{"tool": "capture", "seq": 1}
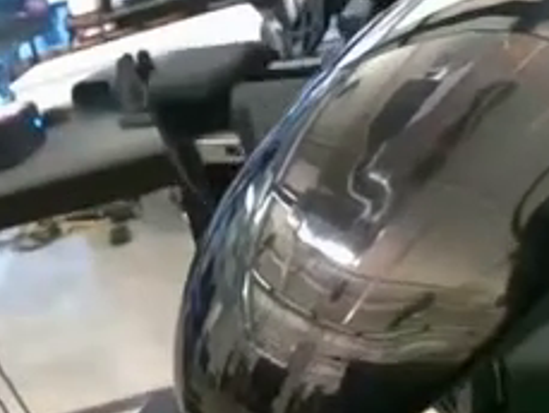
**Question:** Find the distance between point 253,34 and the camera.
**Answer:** 1.119 m

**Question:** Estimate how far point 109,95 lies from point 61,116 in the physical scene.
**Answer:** 0.072 m

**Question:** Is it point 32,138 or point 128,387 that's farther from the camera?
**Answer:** Point 128,387

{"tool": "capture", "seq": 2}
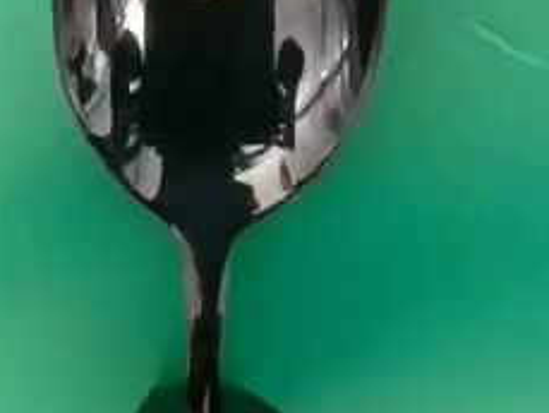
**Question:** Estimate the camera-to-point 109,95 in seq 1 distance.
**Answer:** 1.038 m

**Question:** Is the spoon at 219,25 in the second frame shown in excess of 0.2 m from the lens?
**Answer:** No

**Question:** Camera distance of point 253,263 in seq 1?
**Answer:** 0.074 m

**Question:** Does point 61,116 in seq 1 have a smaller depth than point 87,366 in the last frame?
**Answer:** No

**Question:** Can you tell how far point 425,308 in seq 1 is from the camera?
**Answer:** 0.068 m

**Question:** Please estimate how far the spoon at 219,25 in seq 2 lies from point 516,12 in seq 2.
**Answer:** 0.033 m

